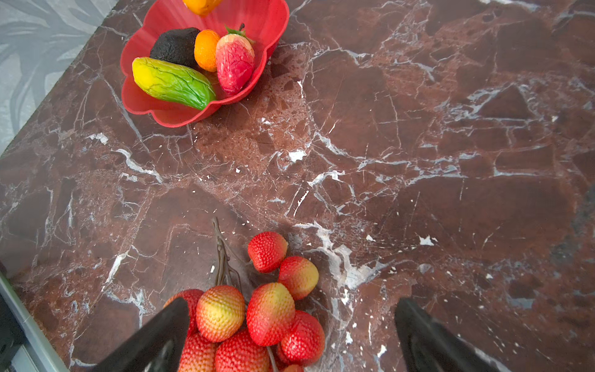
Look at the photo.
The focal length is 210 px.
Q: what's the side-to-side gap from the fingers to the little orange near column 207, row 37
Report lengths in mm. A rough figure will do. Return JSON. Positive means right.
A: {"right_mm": -108}
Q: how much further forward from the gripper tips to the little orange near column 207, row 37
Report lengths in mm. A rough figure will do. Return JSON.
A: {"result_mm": 283}
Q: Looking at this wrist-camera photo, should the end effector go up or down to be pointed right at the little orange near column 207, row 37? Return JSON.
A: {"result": "up"}
